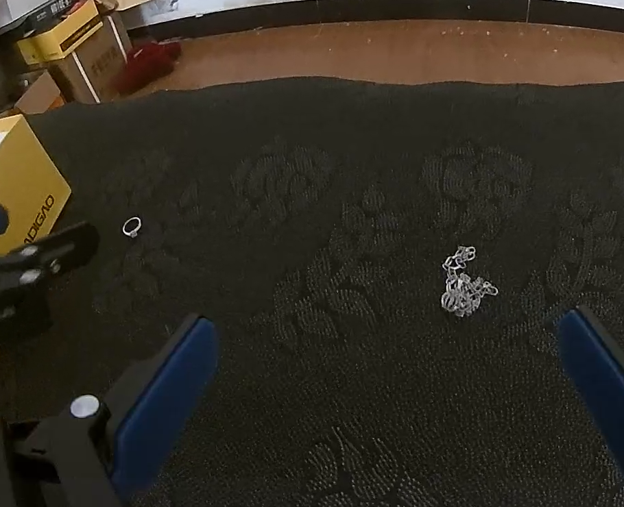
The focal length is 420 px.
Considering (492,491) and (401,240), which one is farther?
(401,240)

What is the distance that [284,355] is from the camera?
0.860 ft

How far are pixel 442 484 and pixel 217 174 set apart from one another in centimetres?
30.3

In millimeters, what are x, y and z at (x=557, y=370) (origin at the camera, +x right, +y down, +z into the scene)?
(142, 75, 215)

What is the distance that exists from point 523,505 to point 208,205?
31.6 centimetres

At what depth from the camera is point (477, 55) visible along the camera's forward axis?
1.159 meters

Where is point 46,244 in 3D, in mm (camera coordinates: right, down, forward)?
(-115, 0, 154)

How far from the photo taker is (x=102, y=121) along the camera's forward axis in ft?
1.585

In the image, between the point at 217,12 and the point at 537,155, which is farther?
the point at 217,12

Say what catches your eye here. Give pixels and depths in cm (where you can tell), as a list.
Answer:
- box (38,188): 35.6 cm
- ring (132,227)
- chain (465,280)

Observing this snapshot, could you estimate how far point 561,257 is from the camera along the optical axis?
25.3 cm

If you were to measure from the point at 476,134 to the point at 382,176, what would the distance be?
0.096m

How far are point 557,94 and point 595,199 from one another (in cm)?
14.5

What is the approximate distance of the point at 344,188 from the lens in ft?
1.083

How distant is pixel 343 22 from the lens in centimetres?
142.2

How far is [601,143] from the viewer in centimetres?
30.3

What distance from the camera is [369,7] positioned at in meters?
1.351

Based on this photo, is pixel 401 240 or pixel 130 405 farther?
pixel 401 240
